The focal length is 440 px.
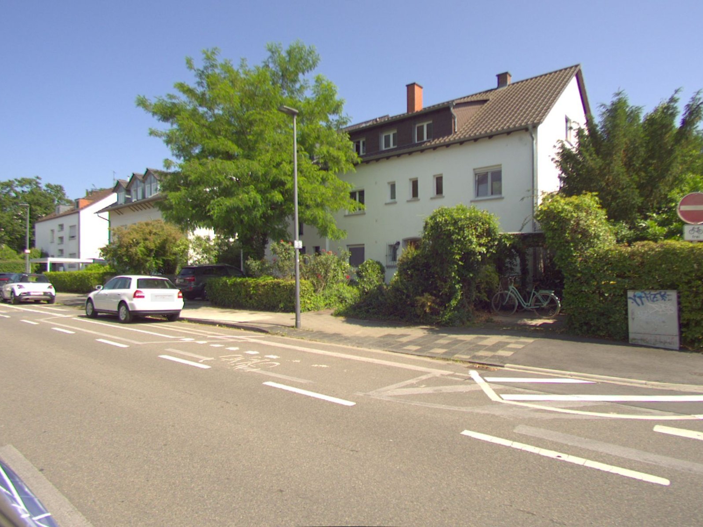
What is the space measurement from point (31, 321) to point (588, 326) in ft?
52.7

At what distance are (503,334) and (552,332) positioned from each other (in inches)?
44.4

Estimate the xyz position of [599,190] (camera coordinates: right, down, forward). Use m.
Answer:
(6.75, -1.92, 11.90)

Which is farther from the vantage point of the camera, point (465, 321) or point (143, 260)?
point (143, 260)

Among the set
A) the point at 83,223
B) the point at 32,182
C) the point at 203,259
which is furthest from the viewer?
the point at 32,182

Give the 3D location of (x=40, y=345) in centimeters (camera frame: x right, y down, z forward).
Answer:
(-663, 169, 937)

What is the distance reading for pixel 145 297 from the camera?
42.5 feet

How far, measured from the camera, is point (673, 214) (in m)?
10.8

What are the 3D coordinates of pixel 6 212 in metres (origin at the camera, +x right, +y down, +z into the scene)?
(-49.24, -7.03, 62.76)

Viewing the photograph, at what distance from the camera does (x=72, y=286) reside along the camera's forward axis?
30.0 meters

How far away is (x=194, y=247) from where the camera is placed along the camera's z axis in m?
26.8

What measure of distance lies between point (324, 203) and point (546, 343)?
11493 millimetres

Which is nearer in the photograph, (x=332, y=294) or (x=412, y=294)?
(x=412, y=294)

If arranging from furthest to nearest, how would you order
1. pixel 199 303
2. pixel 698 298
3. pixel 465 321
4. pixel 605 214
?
pixel 199 303, pixel 465 321, pixel 605 214, pixel 698 298

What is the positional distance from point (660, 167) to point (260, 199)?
39.6 feet

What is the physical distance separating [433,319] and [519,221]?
668cm

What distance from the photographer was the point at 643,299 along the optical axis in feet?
27.7

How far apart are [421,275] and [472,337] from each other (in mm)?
3255

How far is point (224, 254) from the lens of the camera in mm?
29192

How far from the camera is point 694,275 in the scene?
8.02 metres

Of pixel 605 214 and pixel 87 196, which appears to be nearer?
pixel 605 214

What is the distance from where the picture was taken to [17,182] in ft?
214

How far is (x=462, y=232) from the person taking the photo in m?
10.9
